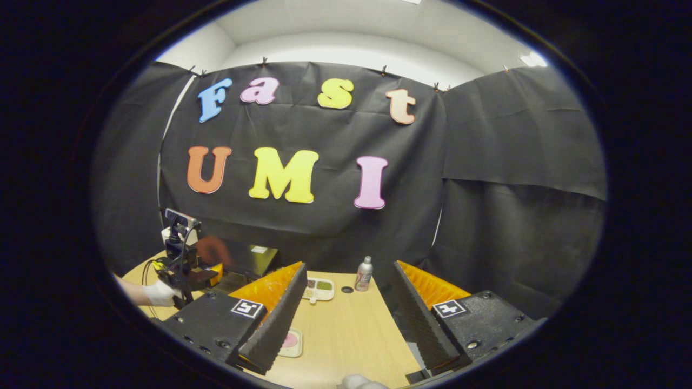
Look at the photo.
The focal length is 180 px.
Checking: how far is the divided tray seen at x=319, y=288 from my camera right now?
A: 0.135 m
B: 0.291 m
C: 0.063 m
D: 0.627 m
D
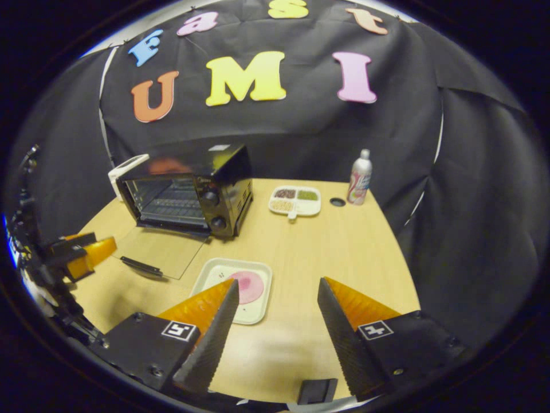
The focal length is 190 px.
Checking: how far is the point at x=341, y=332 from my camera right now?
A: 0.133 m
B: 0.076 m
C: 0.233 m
B
